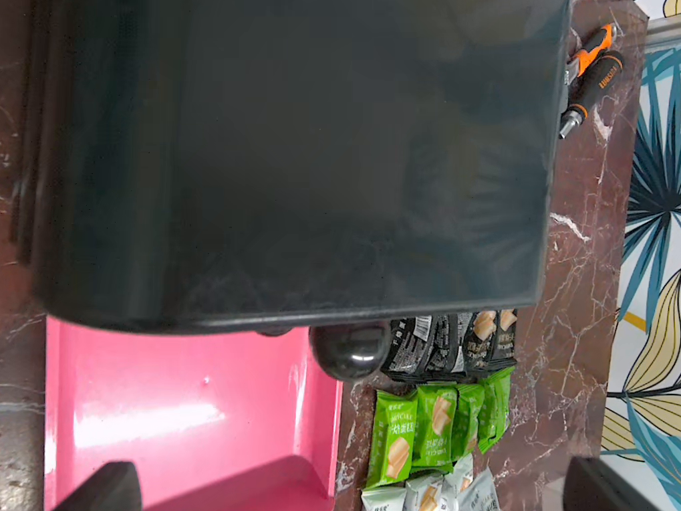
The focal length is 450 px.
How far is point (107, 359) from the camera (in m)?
0.253
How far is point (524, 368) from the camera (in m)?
0.557
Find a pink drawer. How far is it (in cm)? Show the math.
Location: (190, 414)
Opposite edges: (44, 468), (334, 480)
Size in pixels = √((334 − 44)² + (480 − 468)²) = 290 px
True size ≈ 18.6 cm
Depth = focal length × true size ÷ size in pixels = 450 × 18.6 ÷ 290 = 28.9 cm
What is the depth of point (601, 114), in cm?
64.4
